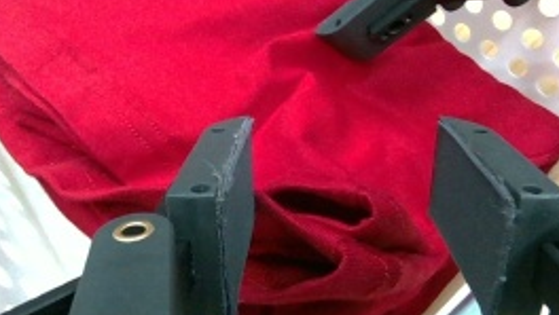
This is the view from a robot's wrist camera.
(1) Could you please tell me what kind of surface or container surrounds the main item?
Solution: It is in what looks like a white plastic basket or bin with round holes in it.
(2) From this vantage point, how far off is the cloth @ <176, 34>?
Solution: Approximately 18.8 cm.
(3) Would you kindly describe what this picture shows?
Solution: A dark two-jawed gripper is held open over a crumpled piece of red fabric, with a white perforated surface visible around it.
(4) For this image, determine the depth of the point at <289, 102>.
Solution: Approximately 18.0 cm.
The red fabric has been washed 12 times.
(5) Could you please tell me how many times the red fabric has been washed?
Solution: The red fabric has been washed 12 times.
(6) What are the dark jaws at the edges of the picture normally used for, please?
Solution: Gripping and picking up objects.
